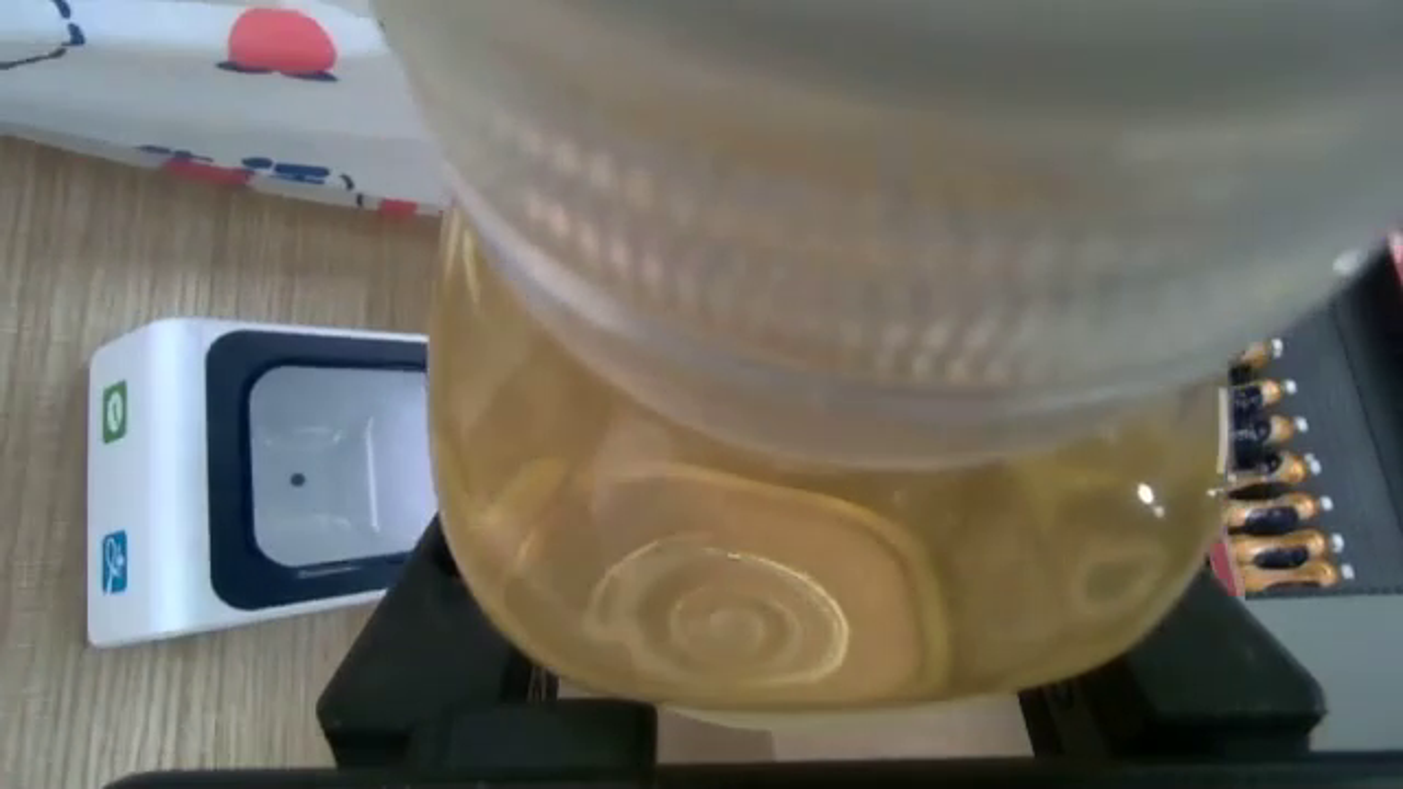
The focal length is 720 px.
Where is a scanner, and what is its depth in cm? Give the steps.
Pixel: (251, 474)
Edge pixels: (260, 325), (260, 621)
Size in the image = 621 - 325 = 296 px
Actual size: about 9.3 cm
Distance = focal length * actual size / size in the image = 720 * 9.3 / 296 = 22.6 cm
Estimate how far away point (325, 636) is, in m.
0.281
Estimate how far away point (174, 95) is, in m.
0.204
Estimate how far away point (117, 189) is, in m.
0.258
